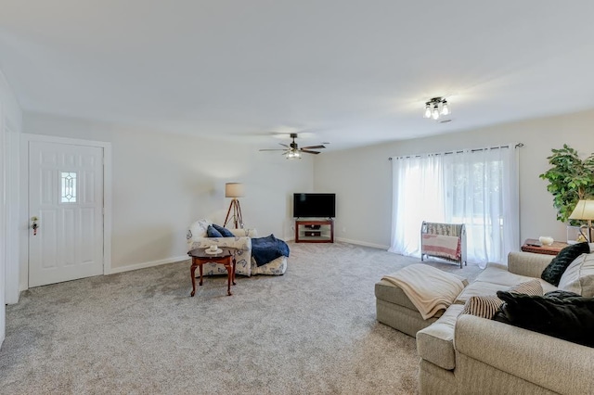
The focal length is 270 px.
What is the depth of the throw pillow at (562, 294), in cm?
150.1
